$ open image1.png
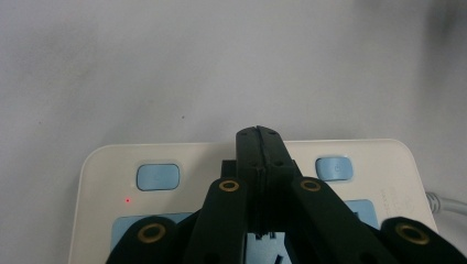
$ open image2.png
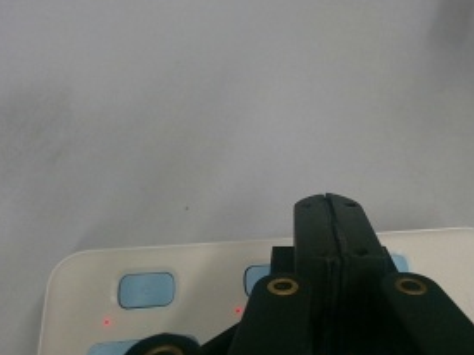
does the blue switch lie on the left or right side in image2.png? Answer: Left
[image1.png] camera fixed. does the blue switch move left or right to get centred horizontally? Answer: Left
